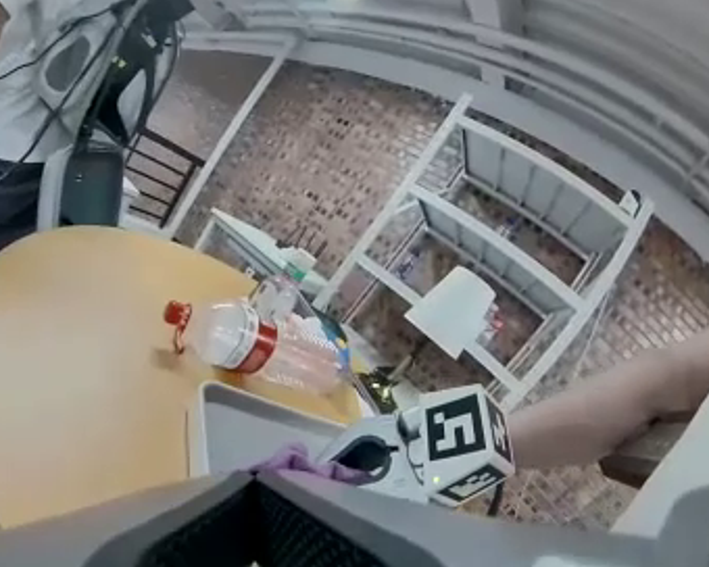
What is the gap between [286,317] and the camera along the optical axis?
56.5 cm

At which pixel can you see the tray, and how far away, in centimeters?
(236,413), 33.8 centimeters

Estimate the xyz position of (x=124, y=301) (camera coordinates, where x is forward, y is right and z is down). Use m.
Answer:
(0.383, -0.338, 0.020)

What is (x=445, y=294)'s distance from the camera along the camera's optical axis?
2.474 feet

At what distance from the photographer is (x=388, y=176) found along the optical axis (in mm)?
2296

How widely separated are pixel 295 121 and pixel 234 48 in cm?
161.5

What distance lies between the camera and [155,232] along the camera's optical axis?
2.677 m

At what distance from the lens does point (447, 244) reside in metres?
2.015

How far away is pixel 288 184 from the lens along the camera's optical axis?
8.416ft

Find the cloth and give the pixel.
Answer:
[290, 463]

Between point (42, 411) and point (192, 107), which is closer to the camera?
point (42, 411)

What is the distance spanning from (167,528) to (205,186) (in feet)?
10.975

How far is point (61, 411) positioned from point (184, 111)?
411.2 centimetres

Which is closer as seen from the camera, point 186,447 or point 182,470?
point 182,470

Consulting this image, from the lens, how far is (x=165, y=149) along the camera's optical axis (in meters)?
2.653

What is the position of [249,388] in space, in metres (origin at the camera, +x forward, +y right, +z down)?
(0.435, -0.151, 0.159)

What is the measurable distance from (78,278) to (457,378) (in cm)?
196.8

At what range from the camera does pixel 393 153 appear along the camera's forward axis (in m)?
2.313

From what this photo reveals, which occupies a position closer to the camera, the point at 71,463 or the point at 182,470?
the point at 71,463
